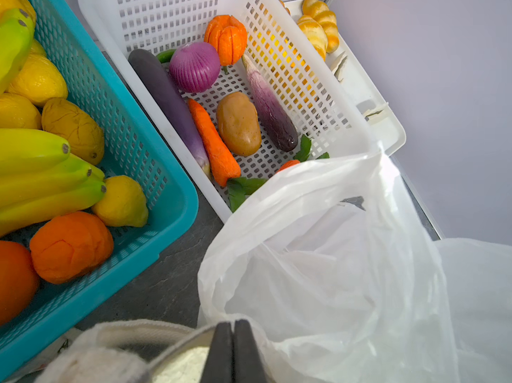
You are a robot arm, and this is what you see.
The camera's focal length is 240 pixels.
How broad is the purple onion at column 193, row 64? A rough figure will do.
7 cm

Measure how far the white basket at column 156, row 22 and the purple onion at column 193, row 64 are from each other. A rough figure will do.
8 cm

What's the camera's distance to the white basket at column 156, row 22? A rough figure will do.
34 cm

